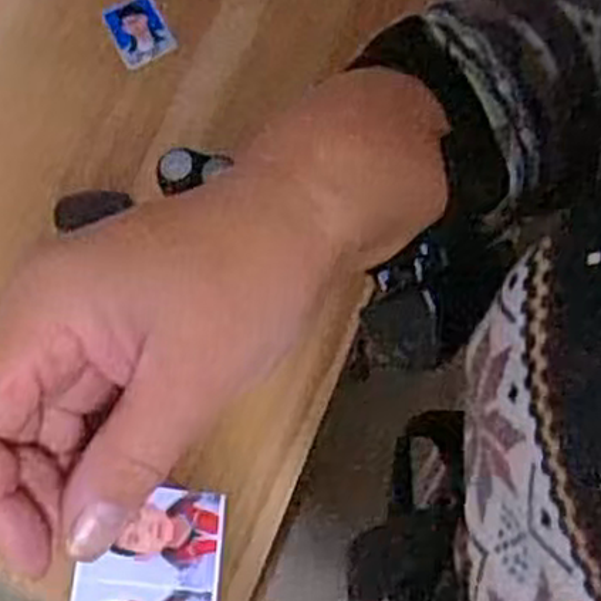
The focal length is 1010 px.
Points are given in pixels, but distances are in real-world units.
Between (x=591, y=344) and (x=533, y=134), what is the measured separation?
100mm

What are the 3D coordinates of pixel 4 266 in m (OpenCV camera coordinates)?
(-0.210, -0.024, 0.731)

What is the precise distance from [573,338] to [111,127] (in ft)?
1.795

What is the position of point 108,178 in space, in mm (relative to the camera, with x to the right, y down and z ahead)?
(-141, -90, 752)

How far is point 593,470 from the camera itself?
0.251 metres

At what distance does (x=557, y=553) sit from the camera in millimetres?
265

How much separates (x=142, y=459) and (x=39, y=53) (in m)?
0.575

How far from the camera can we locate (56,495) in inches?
10.72

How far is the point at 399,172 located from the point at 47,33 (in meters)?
0.534

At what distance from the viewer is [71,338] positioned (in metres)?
0.259

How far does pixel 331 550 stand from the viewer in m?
1.320

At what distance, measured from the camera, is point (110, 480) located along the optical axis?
261mm

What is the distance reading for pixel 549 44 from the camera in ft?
1.170

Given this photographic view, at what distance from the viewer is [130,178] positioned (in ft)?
2.451

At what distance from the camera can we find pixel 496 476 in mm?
296

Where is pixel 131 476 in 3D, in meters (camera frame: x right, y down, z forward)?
(-0.044, 0.046, 0.263)

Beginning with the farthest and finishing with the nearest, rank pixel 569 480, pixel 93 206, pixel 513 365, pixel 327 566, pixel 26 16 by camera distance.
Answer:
pixel 327 566
pixel 26 16
pixel 93 206
pixel 513 365
pixel 569 480

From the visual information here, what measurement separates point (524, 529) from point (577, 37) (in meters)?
0.181

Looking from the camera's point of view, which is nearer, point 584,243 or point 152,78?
point 584,243

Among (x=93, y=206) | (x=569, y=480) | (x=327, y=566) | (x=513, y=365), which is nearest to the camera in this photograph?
(x=569, y=480)

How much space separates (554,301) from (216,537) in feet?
0.383

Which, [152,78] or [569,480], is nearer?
[569,480]

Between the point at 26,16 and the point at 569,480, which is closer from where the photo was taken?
the point at 569,480
